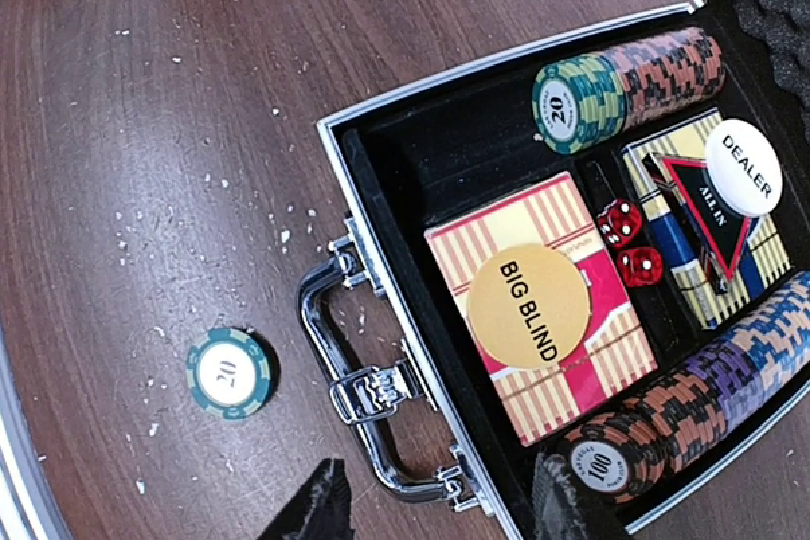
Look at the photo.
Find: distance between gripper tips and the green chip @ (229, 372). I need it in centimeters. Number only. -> 12.1
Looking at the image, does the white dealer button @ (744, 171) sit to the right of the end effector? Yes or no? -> Yes.
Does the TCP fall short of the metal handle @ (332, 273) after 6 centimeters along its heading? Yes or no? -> Yes.
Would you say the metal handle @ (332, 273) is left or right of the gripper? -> left
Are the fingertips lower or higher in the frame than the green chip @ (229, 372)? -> Lower.
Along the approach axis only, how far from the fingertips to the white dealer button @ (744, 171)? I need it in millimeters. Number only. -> 108
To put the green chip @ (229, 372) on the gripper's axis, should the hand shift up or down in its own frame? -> down
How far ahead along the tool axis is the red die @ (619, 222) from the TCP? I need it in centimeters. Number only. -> 10.9
